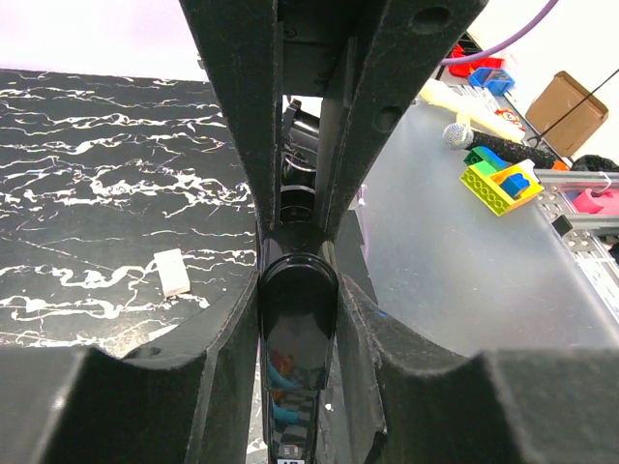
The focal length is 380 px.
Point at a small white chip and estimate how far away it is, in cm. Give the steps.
Position in the image: (170, 266)
Opposite edges: (159, 275), (185, 269)
Size in pixels = √((185 - 159)² + (275 - 269)²) = 27 px
Actual size ≈ 3.0 cm
Depth = focal length × actual size / size in pixels = 380 × 3.0 / 27 = 42.2 cm
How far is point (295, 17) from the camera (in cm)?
10.7
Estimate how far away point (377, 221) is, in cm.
58.1
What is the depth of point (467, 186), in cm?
67.4
